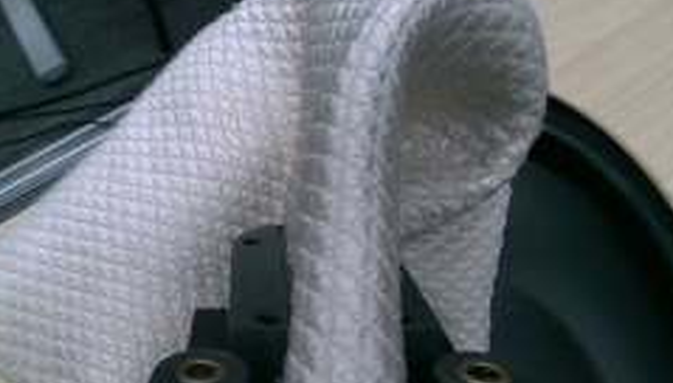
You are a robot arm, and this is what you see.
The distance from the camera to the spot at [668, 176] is 38.0 cm.
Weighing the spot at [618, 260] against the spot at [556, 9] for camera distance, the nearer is the spot at [618, 260].
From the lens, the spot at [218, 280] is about 15.0 cm away.
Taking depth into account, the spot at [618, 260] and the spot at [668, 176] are 7.0 cm apart.
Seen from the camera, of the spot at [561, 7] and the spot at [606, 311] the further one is the spot at [561, 7].
